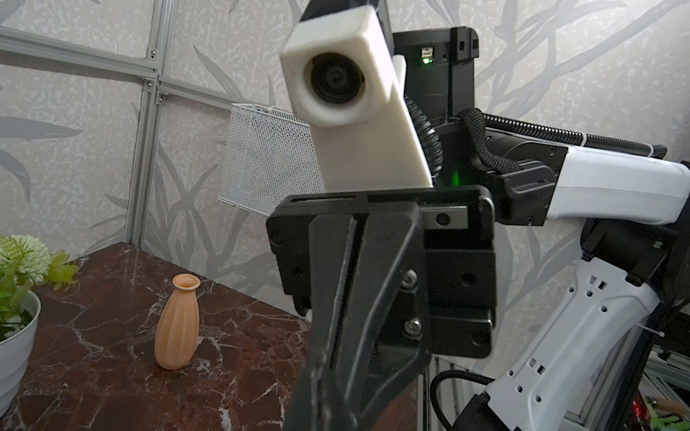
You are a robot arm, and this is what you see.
the spot at (216, 362) distance from viewpoint:
22.7 inches
distance the spot at (216, 362) to the spot at (614, 69):
31.0 inches
measured distance the spot at (11, 347) to the spot at (670, 116):
37.4 inches
the spot at (174, 122) z distance from camera:
31.0 inches
the spot at (670, 116) distance to camera:
24.0 inches
the spot at (206, 304) vs the spot at (11, 347) farther:
the spot at (206, 304)
the spot at (163, 399) observed depth:
19.2 inches
the spot at (614, 69) depth estimate:
24.0 inches
